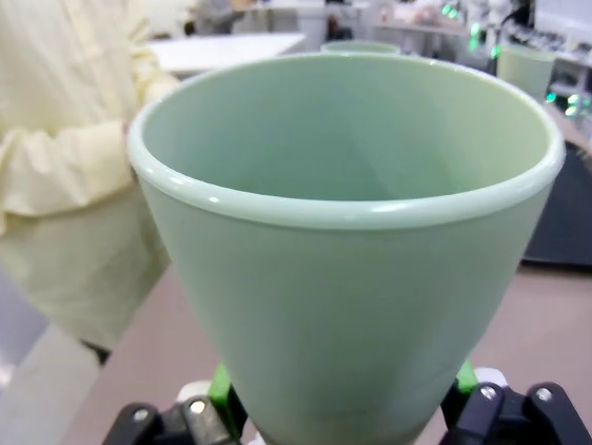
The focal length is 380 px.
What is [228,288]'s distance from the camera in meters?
0.063

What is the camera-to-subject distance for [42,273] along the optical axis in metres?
0.482

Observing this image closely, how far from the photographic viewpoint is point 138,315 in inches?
12.12

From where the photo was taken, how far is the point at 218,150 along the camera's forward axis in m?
0.108

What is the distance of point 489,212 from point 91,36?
0.567m

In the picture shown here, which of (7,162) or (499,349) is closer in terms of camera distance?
(499,349)

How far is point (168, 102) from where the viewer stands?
8.6cm

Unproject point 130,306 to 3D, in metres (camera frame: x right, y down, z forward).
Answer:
(-0.277, 0.139, 0.593)

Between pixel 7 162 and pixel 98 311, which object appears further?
pixel 98 311

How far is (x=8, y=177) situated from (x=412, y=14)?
2.110m

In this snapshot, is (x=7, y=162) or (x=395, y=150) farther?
(x=7, y=162)

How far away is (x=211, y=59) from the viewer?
1162 millimetres

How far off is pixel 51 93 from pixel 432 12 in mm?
2048

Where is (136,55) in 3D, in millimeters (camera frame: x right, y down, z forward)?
(-296, -304, 621)

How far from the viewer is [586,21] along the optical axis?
153.4 cm

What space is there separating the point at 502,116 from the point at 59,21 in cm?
52.7

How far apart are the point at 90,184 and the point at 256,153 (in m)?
0.403

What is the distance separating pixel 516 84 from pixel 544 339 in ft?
1.193

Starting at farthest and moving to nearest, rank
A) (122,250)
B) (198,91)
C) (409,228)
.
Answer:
(122,250), (198,91), (409,228)

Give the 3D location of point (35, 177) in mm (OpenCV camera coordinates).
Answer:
(-314, -52, 386)

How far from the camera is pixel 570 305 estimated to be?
0.286 metres

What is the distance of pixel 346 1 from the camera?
9.210 ft

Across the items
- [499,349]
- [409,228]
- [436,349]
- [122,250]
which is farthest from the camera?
[122,250]
